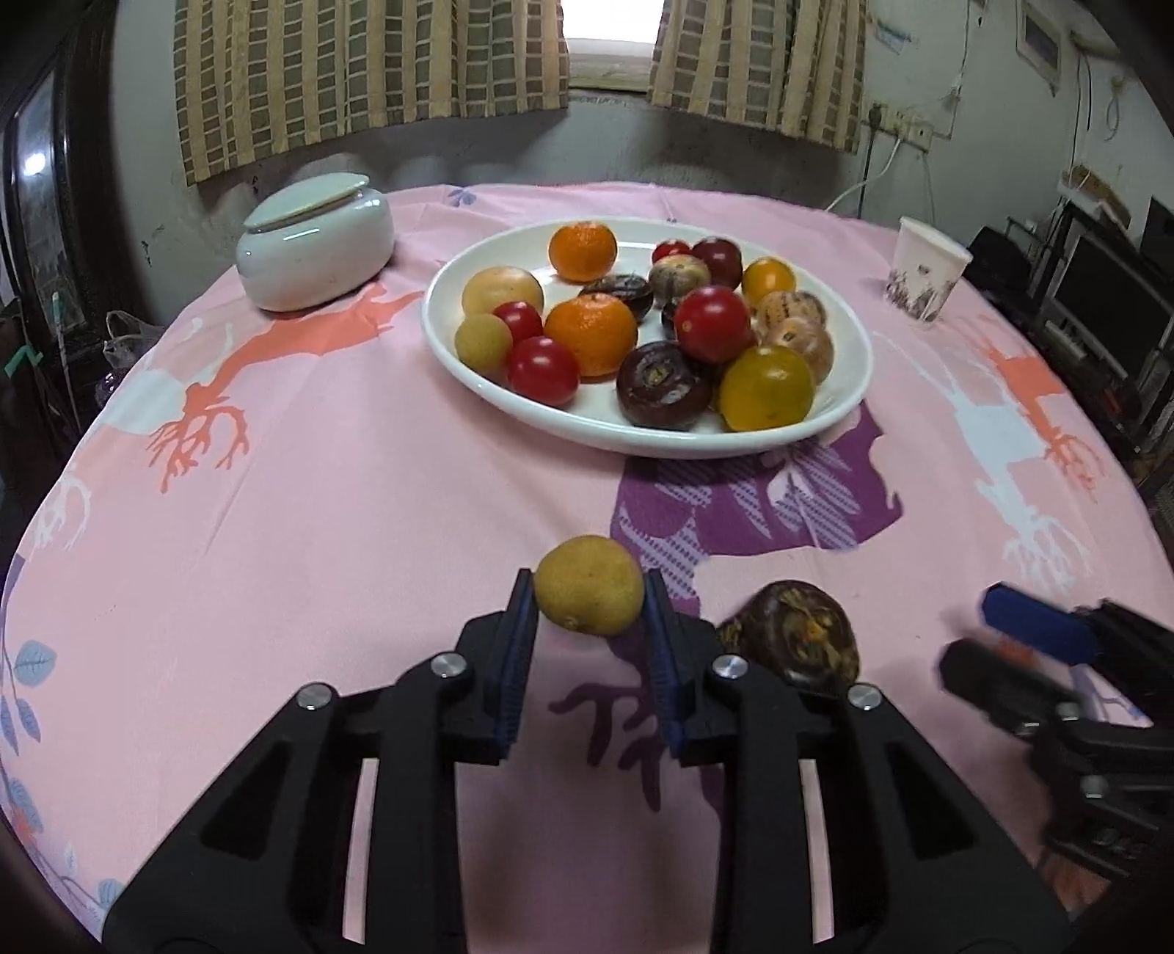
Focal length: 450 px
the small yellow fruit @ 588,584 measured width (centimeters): 2.7
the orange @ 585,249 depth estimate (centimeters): 27.1
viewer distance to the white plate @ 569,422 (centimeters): 15.8
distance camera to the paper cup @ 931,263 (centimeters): 25.5
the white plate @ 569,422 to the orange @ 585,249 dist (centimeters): 16.8
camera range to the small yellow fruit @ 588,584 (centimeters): 10.4
